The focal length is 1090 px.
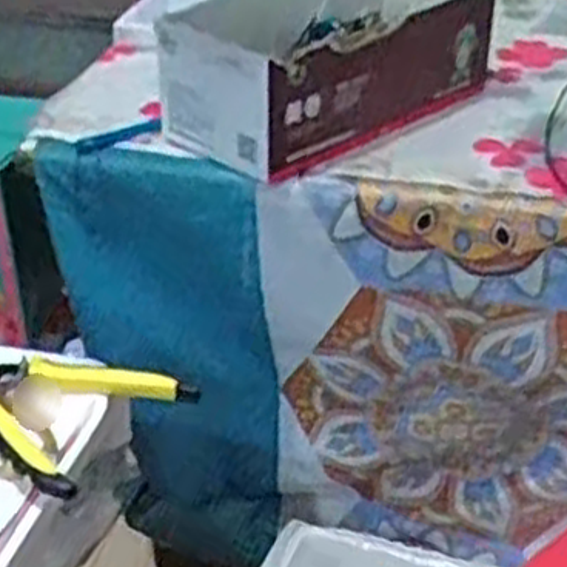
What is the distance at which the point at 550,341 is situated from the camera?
2.693ft

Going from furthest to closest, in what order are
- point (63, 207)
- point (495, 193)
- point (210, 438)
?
point (210, 438) > point (63, 207) > point (495, 193)

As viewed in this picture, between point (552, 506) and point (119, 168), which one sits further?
point (552, 506)

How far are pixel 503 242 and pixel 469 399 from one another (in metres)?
0.160

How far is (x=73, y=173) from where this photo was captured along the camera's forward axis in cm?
84.7

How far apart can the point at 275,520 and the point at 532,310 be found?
0.352 metres

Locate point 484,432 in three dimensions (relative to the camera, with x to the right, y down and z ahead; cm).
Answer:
(16.7, 12.4, 90.6)

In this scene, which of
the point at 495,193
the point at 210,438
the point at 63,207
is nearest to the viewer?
the point at 495,193

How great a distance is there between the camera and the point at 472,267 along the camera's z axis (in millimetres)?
800

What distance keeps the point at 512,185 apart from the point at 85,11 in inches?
18.63

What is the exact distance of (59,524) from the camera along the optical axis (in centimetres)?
114.6

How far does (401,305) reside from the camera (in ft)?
2.766

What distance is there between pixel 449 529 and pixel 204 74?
1.528ft

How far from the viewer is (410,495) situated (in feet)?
3.249

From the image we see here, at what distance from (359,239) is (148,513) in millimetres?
361

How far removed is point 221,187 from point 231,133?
0.132 ft

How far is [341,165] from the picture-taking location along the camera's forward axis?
81.2 cm

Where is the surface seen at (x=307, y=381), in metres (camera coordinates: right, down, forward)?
(0.020, 0.083, 0.922)

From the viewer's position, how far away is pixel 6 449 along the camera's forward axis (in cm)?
55.7

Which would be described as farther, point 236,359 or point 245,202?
point 236,359

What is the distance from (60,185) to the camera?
858 mm

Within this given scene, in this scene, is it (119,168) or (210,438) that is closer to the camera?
(119,168)

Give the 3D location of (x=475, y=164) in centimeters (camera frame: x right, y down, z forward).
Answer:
(14.0, -8.6, 81.7)
